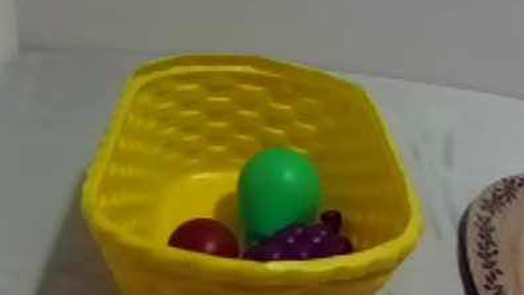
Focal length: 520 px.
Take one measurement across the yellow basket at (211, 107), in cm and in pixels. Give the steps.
Actual size ~ 17.8 cm
Opposite edges: (90, 171), (415, 243)
Size in the image = sqrt((415 - 90)**2 + (243 - 171)**2) = 333 px
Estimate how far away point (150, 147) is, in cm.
39.0
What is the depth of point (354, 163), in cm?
35.5
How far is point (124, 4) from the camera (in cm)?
61.3
